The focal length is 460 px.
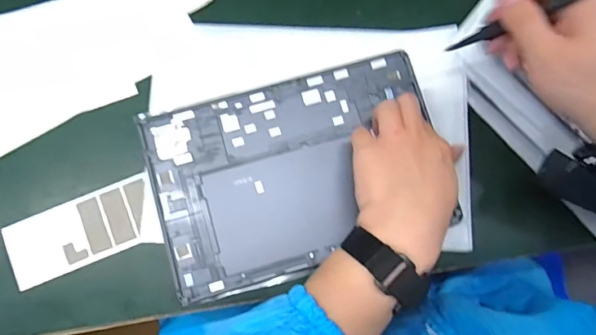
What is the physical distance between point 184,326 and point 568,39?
50.0 cm

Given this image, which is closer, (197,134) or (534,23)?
(534,23)

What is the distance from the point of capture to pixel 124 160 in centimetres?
42.1

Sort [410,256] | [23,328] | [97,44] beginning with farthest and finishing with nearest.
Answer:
1. [97,44]
2. [23,328]
3. [410,256]

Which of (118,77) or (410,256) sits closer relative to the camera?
(410,256)

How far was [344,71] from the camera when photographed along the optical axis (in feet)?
1.41

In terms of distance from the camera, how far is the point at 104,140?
0.42 m

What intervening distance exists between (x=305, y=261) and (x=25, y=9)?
0.36 meters

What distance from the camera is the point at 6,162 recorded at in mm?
416

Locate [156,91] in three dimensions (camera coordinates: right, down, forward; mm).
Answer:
(-131, -70, 422)

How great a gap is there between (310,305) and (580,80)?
9.11 inches

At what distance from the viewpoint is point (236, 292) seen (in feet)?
1.30

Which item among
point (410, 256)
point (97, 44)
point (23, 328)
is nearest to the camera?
point (410, 256)

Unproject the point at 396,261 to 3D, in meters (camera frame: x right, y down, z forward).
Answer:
(0.065, 0.062, 0.300)

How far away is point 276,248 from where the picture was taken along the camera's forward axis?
406 mm

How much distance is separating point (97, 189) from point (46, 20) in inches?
6.76

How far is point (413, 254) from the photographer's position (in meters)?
0.30

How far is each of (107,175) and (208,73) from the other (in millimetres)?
133

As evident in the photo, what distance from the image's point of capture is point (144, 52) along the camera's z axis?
0.43m

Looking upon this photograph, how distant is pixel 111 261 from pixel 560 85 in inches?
14.85

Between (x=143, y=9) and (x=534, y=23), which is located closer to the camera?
(x=534, y=23)

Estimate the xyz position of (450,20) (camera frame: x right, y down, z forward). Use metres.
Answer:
(0.144, -0.139, 0.434)

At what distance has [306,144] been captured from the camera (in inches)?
16.36
